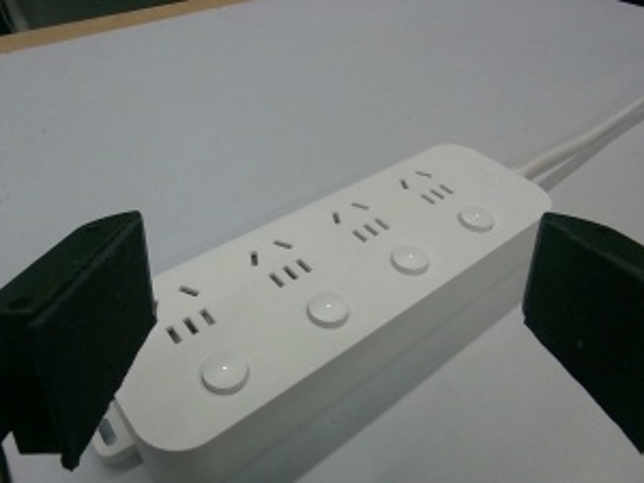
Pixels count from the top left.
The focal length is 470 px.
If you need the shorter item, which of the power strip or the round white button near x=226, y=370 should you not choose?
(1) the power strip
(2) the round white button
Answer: 1
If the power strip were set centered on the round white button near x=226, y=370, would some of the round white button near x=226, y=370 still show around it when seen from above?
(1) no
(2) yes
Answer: 1
